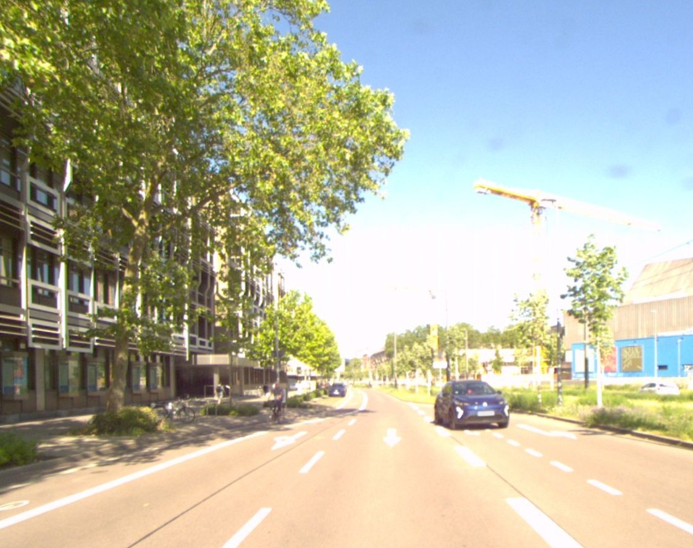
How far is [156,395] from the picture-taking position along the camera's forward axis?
119 ft

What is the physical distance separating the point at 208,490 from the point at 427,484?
3561 millimetres

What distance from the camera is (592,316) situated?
58.9ft

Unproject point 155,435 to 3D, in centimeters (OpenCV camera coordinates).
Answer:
(-631, 541, 1866)

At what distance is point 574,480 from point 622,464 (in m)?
1.75

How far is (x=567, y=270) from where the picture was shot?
59.7 ft

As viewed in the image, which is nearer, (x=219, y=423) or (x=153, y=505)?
(x=153, y=505)

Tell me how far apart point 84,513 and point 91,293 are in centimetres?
2176

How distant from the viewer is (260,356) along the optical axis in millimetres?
40142

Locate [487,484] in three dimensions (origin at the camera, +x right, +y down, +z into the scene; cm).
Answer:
(224, 329, 826)

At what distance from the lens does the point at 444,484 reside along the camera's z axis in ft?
27.7

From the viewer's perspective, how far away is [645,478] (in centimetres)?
812

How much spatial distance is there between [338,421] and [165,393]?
1777 centimetres

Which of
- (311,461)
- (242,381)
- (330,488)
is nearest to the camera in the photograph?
(330,488)

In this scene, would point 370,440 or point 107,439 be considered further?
point 107,439

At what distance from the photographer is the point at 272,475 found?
10104 millimetres

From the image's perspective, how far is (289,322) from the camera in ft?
131

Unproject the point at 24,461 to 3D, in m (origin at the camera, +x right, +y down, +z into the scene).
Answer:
(-6.59, 3.88, 11.64)

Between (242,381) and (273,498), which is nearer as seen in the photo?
(273,498)

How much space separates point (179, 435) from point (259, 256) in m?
7.14

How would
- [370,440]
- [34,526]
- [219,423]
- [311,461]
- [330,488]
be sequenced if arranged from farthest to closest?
[219,423]
[370,440]
[311,461]
[330,488]
[34,526]

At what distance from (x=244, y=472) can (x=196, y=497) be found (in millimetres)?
2395

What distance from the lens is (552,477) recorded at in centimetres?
854
